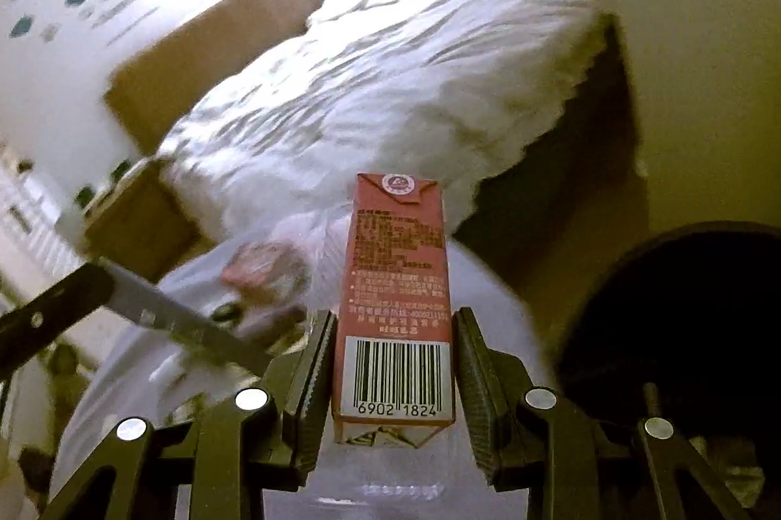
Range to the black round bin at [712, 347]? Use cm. 29.5 cm
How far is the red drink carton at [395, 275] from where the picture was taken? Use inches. 4.8 in
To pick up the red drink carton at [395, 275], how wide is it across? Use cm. 3.3 cm
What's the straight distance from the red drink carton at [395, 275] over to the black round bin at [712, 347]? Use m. 0.380 m
